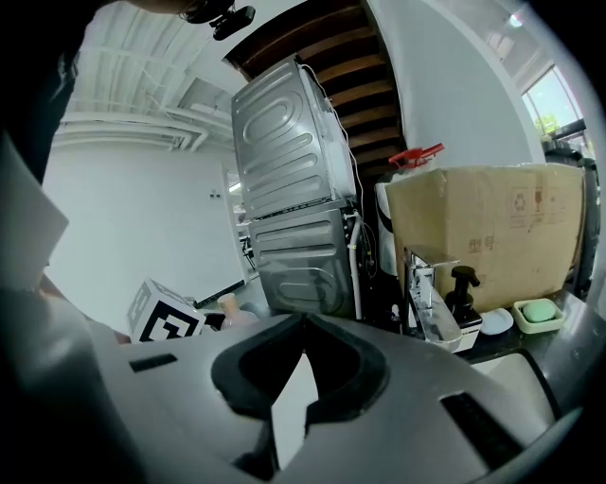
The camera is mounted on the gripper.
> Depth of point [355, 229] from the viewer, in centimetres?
56.0 centimetres
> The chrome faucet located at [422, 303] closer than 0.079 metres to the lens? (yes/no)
no
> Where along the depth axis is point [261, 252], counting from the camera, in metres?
0.732 metres
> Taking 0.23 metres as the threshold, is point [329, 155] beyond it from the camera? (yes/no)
yes
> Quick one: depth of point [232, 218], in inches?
85.7 inches
